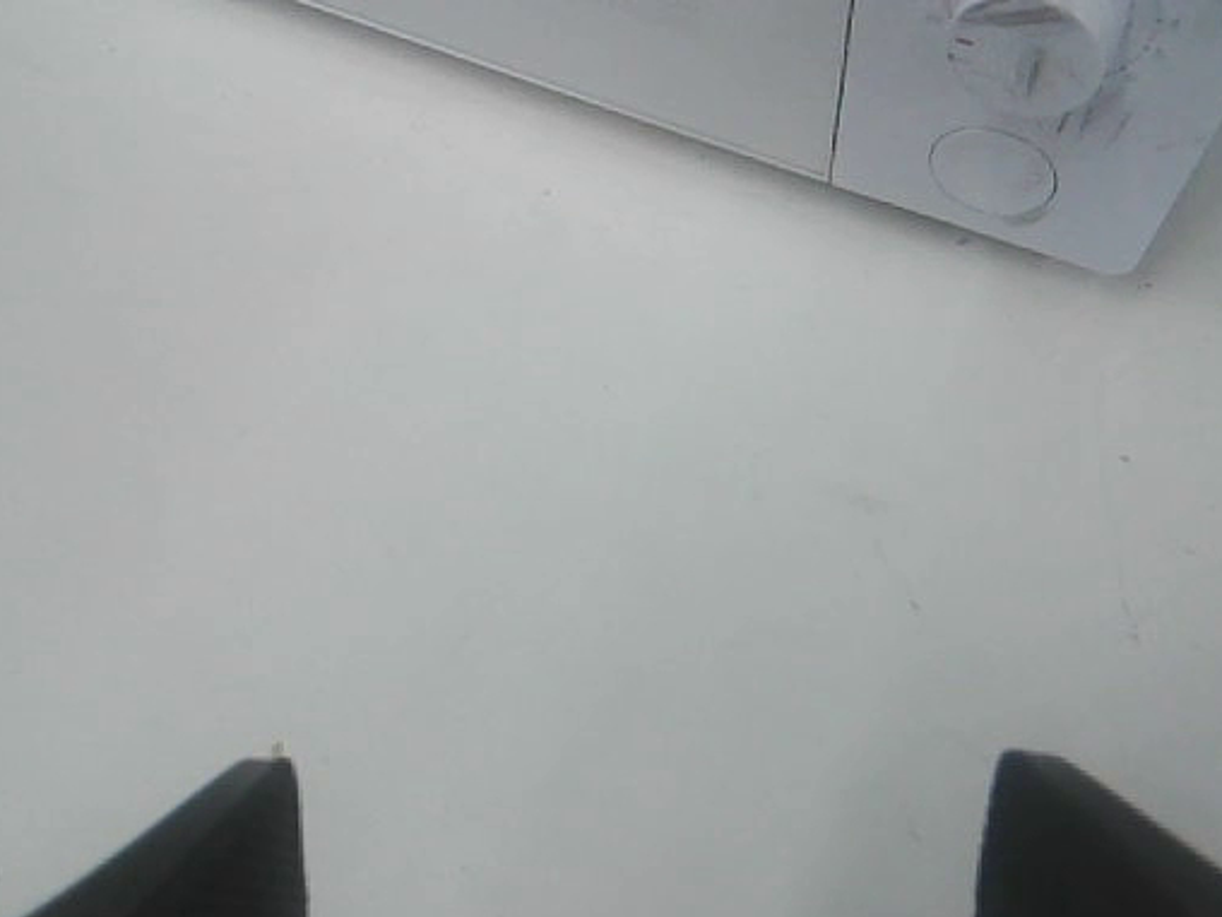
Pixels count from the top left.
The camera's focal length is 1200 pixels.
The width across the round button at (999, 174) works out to 3.6 centimeters.
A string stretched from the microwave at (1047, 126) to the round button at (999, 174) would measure 2.6 centimeters.
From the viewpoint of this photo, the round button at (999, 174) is 33.7 centimeters away.
